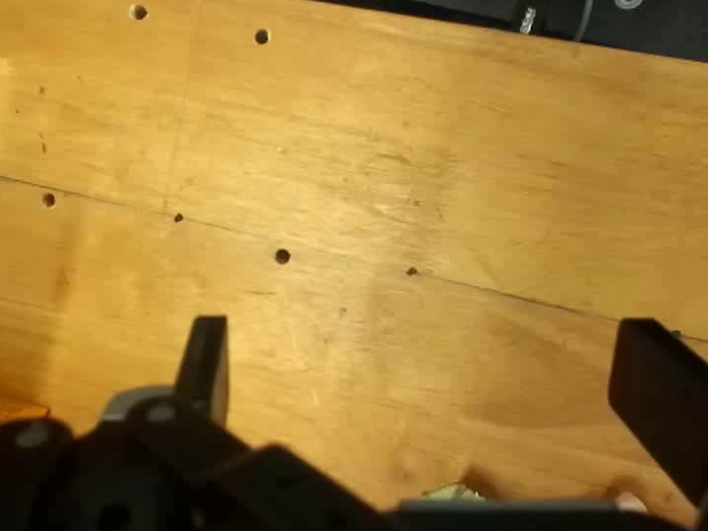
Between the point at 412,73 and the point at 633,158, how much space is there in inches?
4.97

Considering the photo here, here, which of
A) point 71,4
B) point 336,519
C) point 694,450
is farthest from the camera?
point 71,4

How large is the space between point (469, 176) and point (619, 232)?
0.276 feet

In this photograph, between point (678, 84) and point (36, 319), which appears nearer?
point (678, 84)

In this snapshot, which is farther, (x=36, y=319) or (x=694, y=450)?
(x=36, y=319)

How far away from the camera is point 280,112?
42.0 centimetres

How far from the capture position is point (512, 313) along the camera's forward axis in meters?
0.416

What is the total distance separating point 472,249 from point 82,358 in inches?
10.09

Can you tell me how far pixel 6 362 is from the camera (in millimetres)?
465

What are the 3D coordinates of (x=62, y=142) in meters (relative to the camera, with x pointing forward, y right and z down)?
(0.441, -0.185, -0.078)

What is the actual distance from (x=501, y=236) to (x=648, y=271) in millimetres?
78

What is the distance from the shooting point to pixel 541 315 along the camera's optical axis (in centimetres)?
41.4

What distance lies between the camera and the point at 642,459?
416 millimetres

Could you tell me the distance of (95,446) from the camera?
11.1 cm

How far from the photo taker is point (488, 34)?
0.400 m

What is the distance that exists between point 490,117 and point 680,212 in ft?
0.363

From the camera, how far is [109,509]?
11.0 cm

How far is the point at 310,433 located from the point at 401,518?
354 mm

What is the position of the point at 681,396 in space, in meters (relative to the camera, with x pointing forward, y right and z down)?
(0.140, 0.060, 0.024)

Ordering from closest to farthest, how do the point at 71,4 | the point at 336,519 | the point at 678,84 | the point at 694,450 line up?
the point at 336,519 < the point at 694,450 < the point at 678,84 < the point at 71,4

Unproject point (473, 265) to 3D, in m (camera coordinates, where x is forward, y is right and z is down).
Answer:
(0.416, 0.067, 0.000)

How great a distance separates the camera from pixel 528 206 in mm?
407
